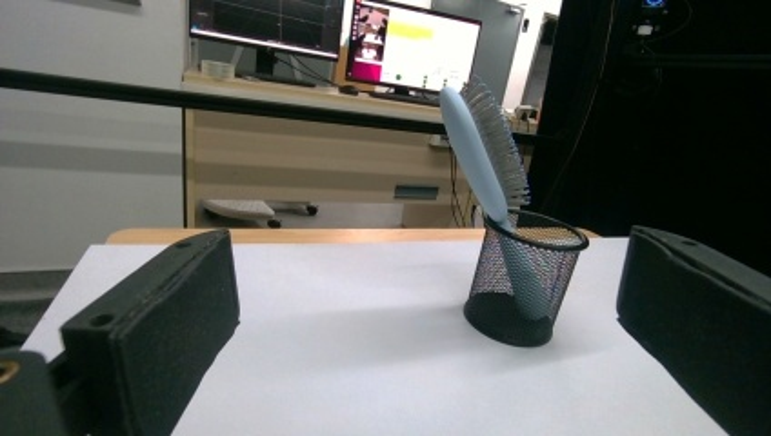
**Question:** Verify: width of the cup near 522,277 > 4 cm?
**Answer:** Yep

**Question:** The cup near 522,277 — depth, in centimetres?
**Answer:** 32 cm, roughly.

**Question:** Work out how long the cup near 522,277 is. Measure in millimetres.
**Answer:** Roughly 128 mm at its longest.

